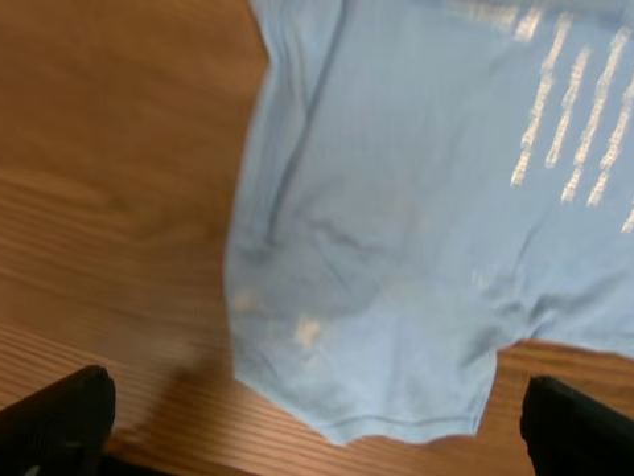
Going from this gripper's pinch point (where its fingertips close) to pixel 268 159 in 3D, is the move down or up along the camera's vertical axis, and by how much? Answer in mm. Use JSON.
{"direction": "up", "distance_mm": 87}

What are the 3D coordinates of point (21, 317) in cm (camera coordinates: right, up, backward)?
(-21.7, -5.9, -31.4)

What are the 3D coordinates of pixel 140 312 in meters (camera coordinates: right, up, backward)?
(-0.129, -0.055, -0.314)

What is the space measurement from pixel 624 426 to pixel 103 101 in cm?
31.1

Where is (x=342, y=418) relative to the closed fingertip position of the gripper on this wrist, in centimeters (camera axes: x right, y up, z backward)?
(2.0, -10.6, -23.7)

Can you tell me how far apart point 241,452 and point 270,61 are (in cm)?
29.3

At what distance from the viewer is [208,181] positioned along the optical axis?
0.294 m

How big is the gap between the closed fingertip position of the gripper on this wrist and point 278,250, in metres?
0.213

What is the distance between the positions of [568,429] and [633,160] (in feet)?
0.951

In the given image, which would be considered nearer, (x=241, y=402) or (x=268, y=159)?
(x=268, y=159)

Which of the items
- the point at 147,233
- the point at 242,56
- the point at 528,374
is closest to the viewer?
the point at 242,56

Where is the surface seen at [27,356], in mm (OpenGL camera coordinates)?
(-217, -89, -320)

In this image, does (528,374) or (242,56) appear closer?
(242,56)

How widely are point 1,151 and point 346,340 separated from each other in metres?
0.272

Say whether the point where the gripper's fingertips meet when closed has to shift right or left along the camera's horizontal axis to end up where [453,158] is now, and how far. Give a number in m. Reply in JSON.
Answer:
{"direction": "right", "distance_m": 0.093}

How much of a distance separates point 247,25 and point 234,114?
5.6 centimetres

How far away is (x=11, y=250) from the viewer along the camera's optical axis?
30.3 cm

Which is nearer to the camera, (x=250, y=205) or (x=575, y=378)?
(x=250, y=205)

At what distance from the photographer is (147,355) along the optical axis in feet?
1.053

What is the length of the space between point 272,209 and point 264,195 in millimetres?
11

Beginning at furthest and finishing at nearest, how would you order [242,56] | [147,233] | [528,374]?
[528,374] > [147,233] > [242,56]

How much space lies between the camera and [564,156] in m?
0.292

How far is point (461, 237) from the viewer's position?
0.996ft

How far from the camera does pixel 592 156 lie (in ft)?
0.959

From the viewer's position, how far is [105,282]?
1.013ft

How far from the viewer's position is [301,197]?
0.297m

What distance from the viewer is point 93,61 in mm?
277
